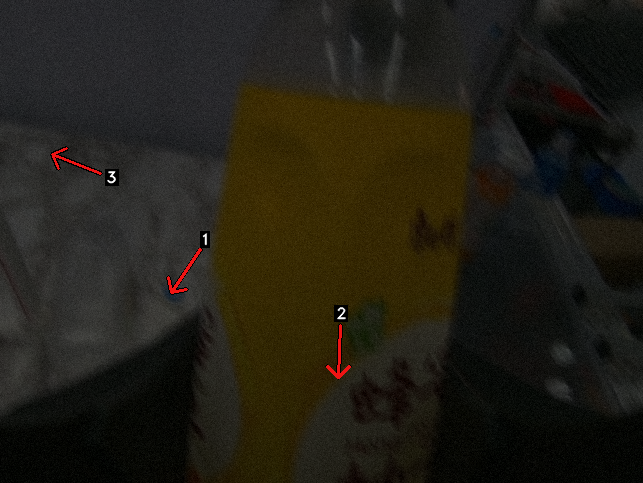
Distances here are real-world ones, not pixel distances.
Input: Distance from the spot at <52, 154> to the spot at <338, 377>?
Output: 88.2 centimeters
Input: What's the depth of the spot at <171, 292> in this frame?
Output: 64.9 centimeters
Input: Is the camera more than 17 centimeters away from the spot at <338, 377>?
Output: nope
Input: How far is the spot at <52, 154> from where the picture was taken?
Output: 81.2 centimeters
